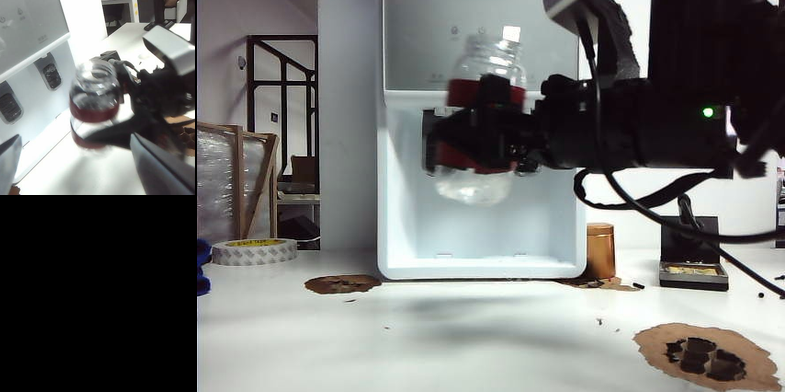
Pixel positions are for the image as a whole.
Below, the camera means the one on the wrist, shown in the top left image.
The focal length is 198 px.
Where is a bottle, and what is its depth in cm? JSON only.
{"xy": [94, 104], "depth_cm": 21.1}
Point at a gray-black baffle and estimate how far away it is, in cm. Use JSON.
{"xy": [51, 74], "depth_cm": 39.3}
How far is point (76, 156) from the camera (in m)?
0.418
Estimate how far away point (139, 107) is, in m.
0.237
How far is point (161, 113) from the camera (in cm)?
22.7
